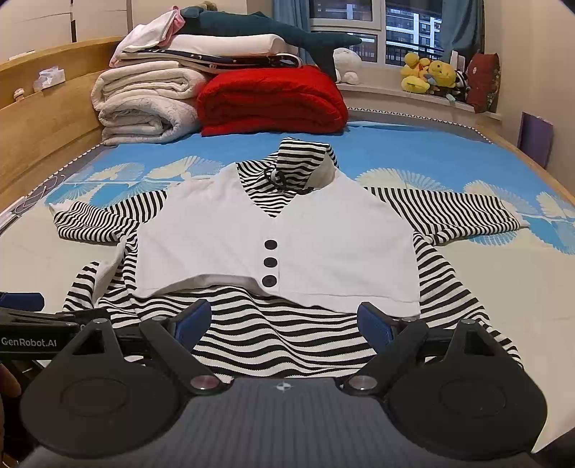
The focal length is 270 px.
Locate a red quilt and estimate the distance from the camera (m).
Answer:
[273,101], 0.886 m

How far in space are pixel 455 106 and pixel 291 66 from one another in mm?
968

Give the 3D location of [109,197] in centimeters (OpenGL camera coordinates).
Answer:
(-50.3, 12.2, -64.1)

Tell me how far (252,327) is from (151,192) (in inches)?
18.89

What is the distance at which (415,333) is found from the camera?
0.259 feet

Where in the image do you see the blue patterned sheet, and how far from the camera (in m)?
(449, 158), 0.789 m

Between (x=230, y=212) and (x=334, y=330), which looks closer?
(x=334, y=330)

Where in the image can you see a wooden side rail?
[40, 137]

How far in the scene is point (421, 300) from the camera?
0.325 metres

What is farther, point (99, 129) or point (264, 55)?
point (99, 129)

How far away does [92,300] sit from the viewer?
309 millimetres

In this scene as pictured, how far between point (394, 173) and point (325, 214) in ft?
1.030

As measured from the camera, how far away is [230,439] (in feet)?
0.129

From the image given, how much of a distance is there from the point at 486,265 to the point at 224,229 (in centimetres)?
49.0

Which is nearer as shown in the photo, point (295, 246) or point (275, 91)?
point (295, 246)

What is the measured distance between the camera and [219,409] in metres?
0.047

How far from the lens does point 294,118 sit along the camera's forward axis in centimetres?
94.0

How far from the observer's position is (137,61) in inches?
34.88

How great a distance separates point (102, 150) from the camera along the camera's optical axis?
102.8cm

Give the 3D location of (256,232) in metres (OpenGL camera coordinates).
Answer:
(-0.053, 0.014, -0.475)
